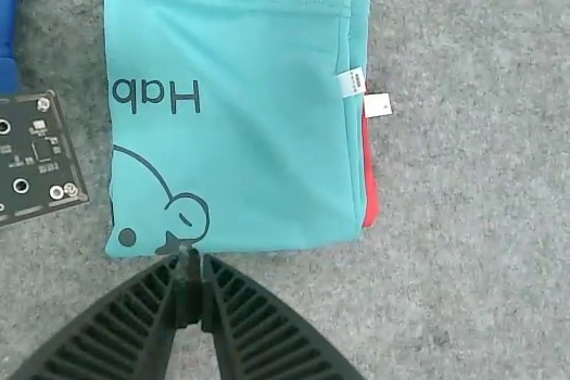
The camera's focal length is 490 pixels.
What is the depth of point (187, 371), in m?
0.298
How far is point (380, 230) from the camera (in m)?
0.333
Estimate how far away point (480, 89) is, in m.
0.357
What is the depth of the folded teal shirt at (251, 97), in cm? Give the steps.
Real size: about 16.9 cm
Edges: (109, 100), (387, 96)
Apparent size = sqrt((387 - 109)^2 + (100 - 96)^2) = 278 px
Depth = focal length * real size / apparent size = 490 * 16.9 / 278 = 29.8 cm
